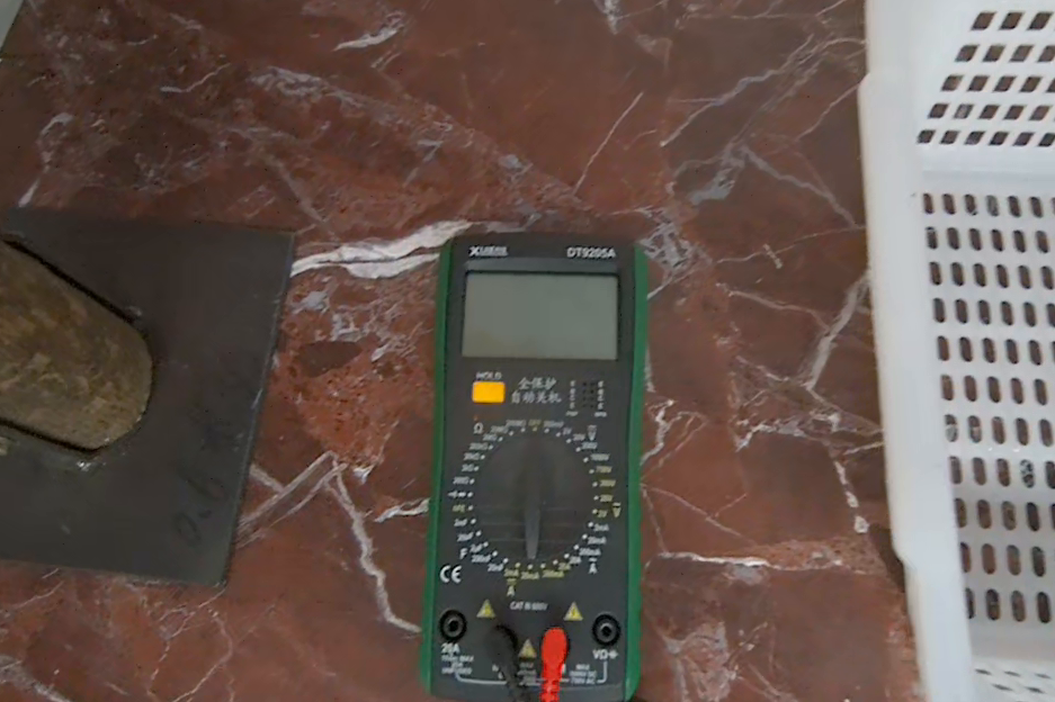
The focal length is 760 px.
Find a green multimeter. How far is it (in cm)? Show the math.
Location: (537, 300)
Edges: (435, 467), (638, 472)
Apparent span = sqrt((638 - 435)**2 + (472 - 467)**2) = 203 px
Real span ~ 7.8 cm
Depth = focal length * real span / apparent span = 760 * 7.8 / 203 = 29.2 cm
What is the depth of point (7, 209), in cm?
35.5
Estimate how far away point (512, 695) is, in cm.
26.8
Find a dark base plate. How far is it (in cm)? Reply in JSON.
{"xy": [132, 511], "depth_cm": 31.0}
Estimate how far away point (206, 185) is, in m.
0.357
